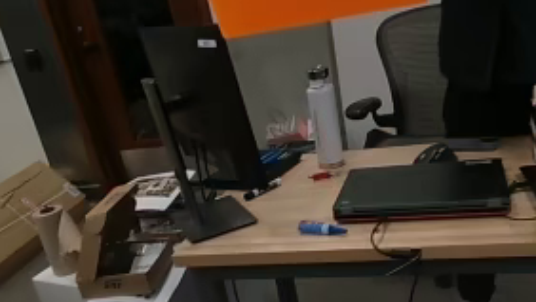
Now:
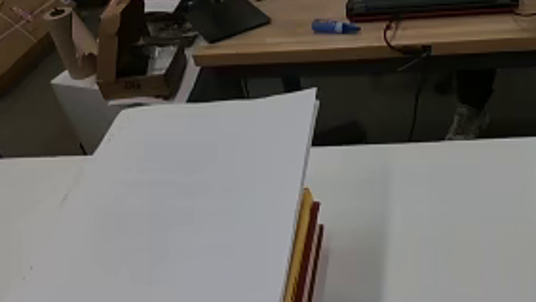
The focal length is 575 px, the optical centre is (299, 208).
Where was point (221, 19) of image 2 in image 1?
[207, 219]
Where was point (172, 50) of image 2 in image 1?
[160, 247]
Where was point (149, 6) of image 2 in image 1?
[141, 204]
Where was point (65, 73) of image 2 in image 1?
[49, 269]
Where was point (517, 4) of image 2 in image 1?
[510, 208]
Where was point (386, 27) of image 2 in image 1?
[374, 230]
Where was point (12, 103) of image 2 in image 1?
[3, 294]
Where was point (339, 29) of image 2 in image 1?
[325, 230]
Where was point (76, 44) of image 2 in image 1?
[62, 242]
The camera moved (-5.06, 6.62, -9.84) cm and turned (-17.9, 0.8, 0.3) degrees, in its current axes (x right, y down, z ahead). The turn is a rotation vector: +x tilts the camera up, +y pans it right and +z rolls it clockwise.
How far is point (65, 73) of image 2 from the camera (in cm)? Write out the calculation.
Same point in image 1: (49, 269)
Lens distortion: small
With the camera's turn undone = (49, 269) rotated by (17.9, -0.8, -0.3) degrees = (35, 89)
Parallax in x = 35 - 65 = -30 px
Pixels from centre = 35 - 299 = -264 px
Depth = (focal length × move right - pixels from centre × move ahead) / parallax = (575 × (-5.06) - (-264) × (-9.84)) / (-30) = (-2909.5 - 2597.76) / (-30) = -5507.26 / (-30) = 183.6 cm
